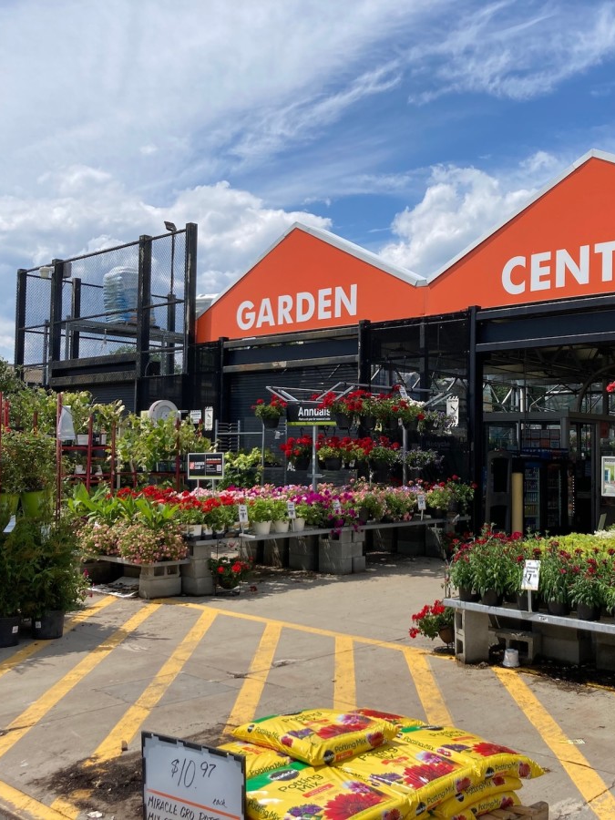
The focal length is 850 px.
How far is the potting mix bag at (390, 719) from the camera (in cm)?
425.4
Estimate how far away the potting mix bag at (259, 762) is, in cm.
373.2
